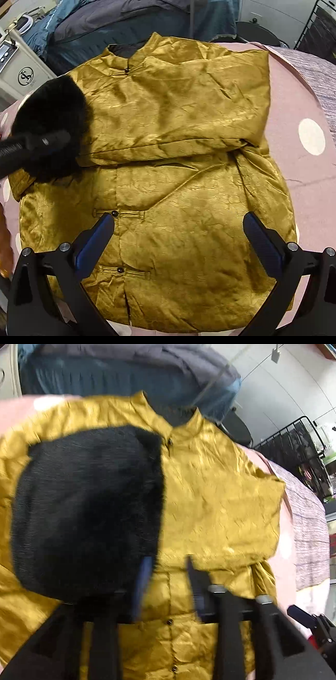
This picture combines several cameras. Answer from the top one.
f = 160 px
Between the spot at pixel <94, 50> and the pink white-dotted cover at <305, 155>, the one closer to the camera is the pink white-dotted cover at <305, 155>.
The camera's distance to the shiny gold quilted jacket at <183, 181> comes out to 19 centimeters.
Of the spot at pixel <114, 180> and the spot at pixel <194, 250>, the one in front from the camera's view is the spot at pixel <194, 250>.
